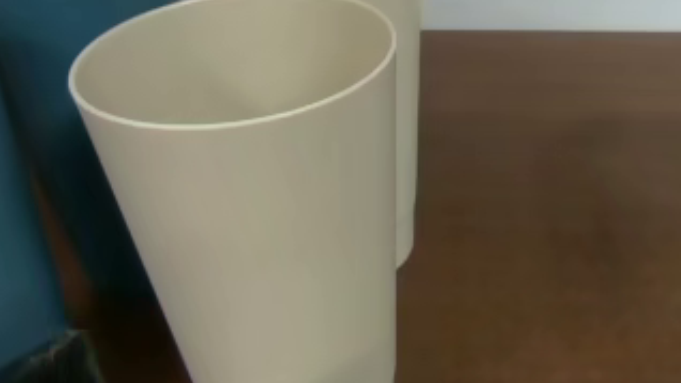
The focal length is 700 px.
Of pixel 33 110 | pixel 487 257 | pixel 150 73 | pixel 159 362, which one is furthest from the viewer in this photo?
pixel 487 257

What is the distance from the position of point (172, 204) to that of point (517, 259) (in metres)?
0.226

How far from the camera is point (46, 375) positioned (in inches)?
3.55

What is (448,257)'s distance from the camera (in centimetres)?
36.9

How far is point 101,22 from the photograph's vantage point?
10.95 inches

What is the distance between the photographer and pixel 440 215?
0.398 m

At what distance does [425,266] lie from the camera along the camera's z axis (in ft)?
1.204

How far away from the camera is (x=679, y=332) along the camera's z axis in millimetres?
308

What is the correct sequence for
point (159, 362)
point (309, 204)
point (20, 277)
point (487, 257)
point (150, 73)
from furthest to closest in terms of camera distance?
point (487, 257) > point (159, 362) > point (20, 277) > point (150, 73) > point (309, 204)

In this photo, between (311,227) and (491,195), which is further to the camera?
(491,195)

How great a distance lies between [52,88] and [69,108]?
1.0cm

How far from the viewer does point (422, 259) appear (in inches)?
14.58

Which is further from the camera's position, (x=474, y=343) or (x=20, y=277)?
(x=474, y=343)

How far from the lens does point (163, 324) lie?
0.356 m

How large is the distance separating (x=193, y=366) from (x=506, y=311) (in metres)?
0.157

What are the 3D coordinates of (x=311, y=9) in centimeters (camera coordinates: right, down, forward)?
(-0.9, -6.1, 23.3)

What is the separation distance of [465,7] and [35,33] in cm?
41.4

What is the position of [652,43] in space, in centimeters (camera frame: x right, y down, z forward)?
(26.5, -12.4, 55.2)

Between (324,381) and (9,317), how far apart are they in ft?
0.369

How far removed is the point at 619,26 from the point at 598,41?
0.042 m

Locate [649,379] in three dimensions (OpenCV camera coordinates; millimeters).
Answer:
(133, 81, 291)

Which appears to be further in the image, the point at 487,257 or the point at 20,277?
the point at 487,257

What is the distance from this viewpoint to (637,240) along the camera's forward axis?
362 millimetres
